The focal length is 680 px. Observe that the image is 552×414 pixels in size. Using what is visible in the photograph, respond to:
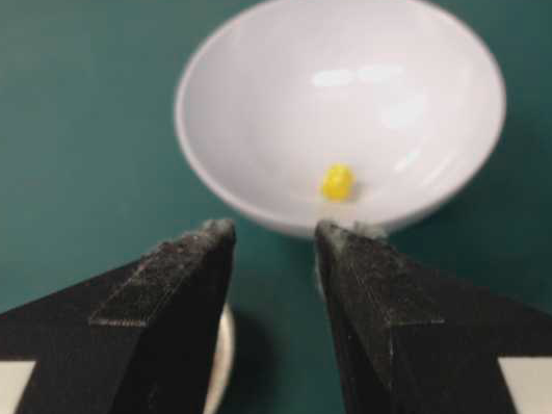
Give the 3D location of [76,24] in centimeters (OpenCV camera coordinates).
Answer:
(-14.5, -13.2, 49.2)

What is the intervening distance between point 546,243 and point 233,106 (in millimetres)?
180

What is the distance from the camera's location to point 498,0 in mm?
466

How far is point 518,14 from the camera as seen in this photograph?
17.92 inches

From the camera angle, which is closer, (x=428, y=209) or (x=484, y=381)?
(x=484, y=381)

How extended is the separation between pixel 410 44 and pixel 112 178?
18.6 centimetres

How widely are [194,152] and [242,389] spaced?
0.112 metres

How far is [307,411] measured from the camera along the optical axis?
0.302m

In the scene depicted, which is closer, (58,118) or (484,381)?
(484,381)

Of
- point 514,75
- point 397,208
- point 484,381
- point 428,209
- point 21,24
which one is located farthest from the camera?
point 21,24

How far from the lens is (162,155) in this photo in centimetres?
40.6

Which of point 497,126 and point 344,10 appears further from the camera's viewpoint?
point 344,10

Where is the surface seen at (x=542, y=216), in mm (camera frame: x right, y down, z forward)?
(140, 5, 354)

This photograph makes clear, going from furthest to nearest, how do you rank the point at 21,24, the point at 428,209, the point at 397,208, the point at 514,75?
the point at 21,24 > the point at 514,75 > the point at 397,208 > the point at 428,209

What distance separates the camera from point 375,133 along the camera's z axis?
1.268 feet

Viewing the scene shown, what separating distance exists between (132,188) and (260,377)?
0.461 feet

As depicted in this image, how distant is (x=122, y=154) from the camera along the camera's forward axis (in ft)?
1.342

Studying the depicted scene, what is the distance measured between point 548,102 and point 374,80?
4.22 inches

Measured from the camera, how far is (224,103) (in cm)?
36.4

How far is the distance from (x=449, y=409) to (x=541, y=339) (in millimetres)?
19

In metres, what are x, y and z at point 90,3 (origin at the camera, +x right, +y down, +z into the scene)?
(-0.138, -0.151, 0.506)

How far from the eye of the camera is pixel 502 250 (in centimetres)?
34.3

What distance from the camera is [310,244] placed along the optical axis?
357mm
